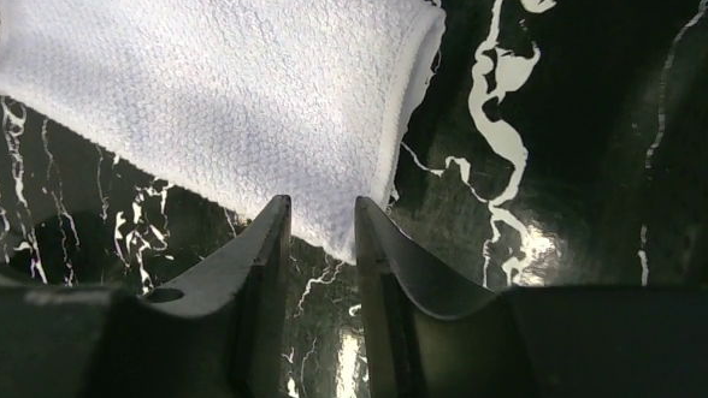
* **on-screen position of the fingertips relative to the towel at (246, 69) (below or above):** below
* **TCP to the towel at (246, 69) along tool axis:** 0.071 metres
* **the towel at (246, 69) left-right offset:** left by 0.032 metres
